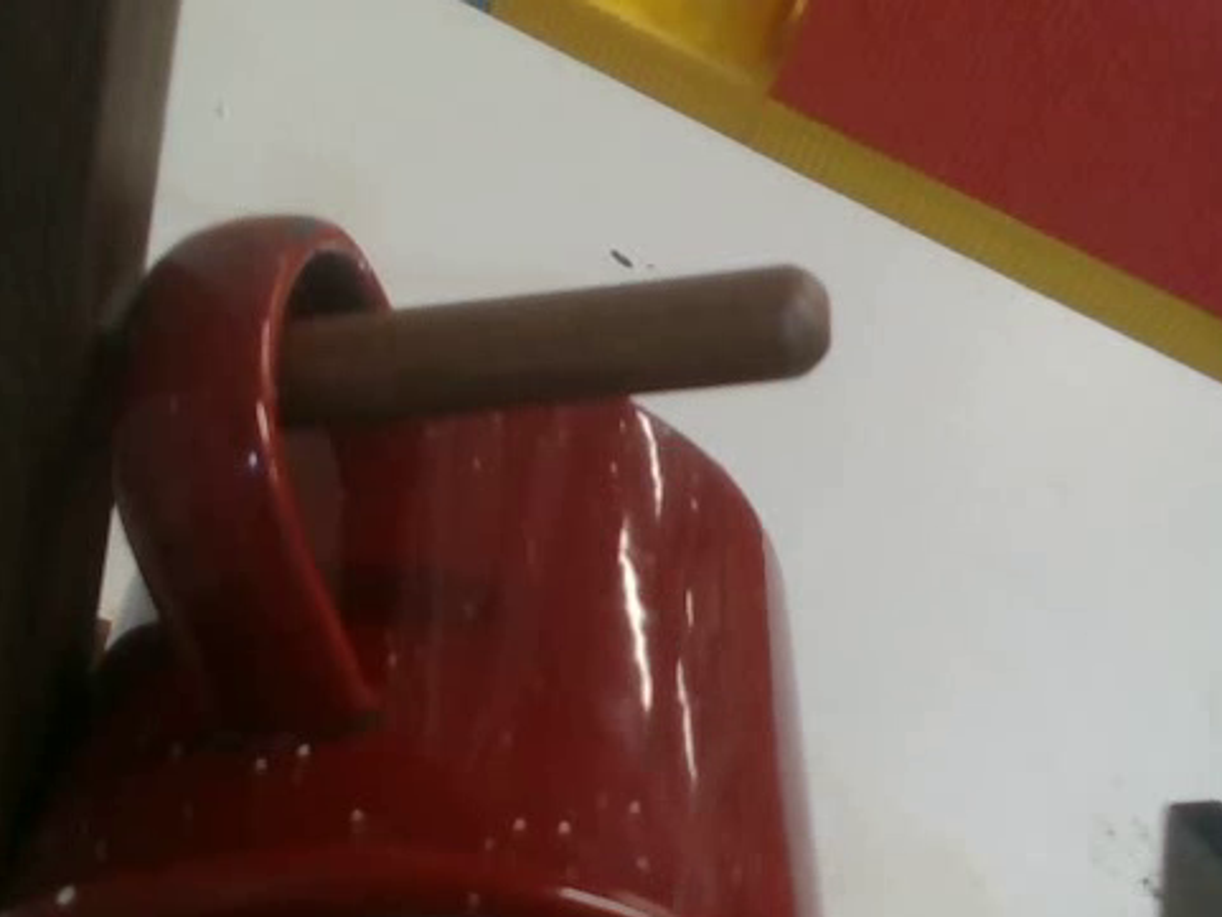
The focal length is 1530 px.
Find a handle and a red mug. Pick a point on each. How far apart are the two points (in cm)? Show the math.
Handle: pixel (199, 468), depth ≈ 13.2 cm
Red mug: pixel (420, 836), depth ≈ 12.3 cm
Offset in the image plane ≈ 3.6 cm
Depth offset = 13.2 − 12.3 = 0.9 cm
Distance = √(offset in the image plane² + depth offset²) = √(3.6² + 0.9²) = 3.7 cm
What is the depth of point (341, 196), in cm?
42.5
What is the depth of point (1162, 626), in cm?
40.4
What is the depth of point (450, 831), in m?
0.126
